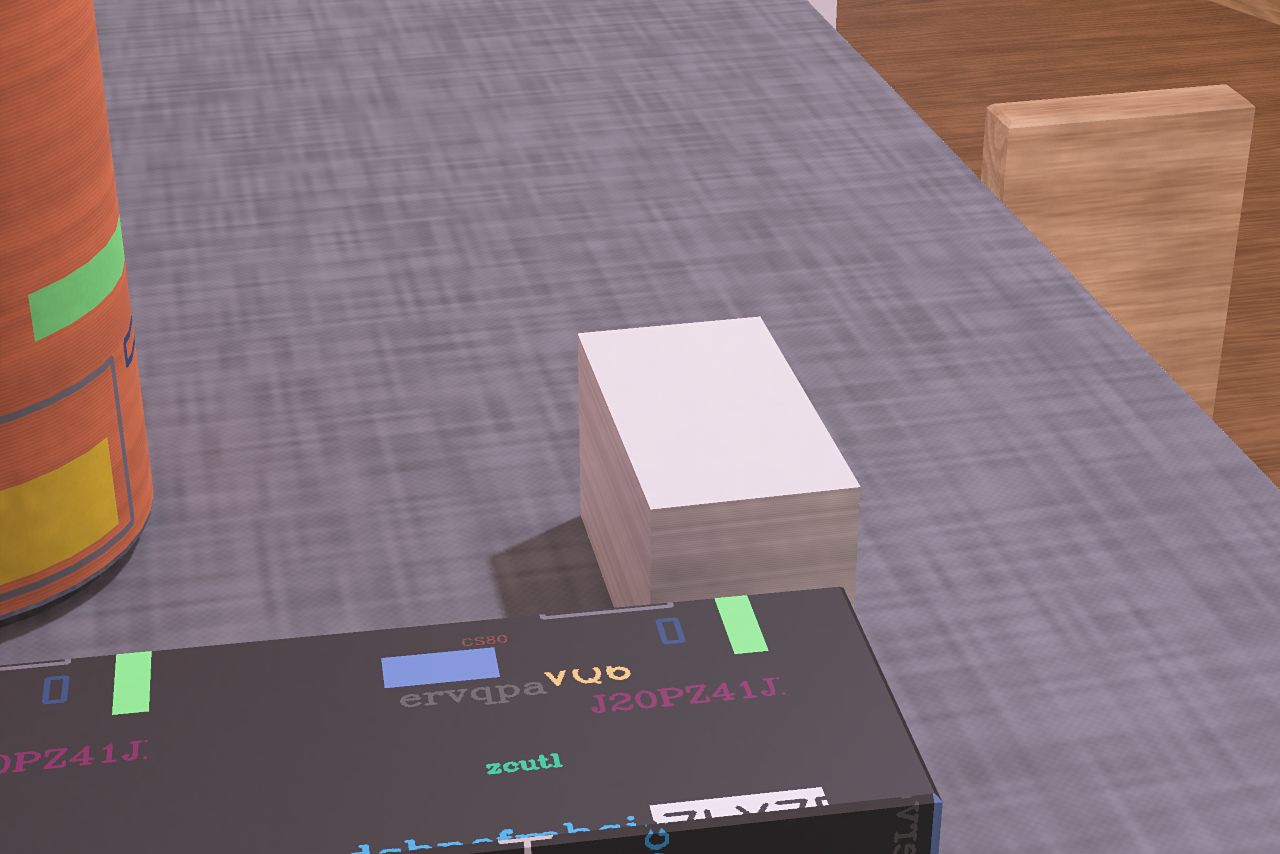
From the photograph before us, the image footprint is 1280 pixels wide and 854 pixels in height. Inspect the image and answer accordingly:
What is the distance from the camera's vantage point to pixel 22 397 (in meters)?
0.342

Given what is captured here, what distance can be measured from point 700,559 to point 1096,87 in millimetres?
2749

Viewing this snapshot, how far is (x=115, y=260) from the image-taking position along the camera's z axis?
1.176 ft

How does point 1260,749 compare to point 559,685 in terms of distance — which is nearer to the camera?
point 559,685

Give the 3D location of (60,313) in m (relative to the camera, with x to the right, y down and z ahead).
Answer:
(-0.090, -0.018, 0.343)

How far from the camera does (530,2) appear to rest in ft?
2.135

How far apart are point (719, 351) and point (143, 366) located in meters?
0.135

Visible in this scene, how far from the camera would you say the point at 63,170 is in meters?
0.337

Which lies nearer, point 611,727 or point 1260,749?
point 611,727

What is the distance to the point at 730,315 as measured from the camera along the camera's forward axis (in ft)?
1.520

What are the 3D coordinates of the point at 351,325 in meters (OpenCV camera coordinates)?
(-0.060, -0.021, 0.459)

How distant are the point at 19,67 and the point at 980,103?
2.673m

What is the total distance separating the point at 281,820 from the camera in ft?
0.846

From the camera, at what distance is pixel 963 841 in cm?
31.2

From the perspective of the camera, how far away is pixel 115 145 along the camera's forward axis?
21.64 inches

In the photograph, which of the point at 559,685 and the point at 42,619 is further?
the point at 42,619

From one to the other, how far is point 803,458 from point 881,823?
86 millimetres
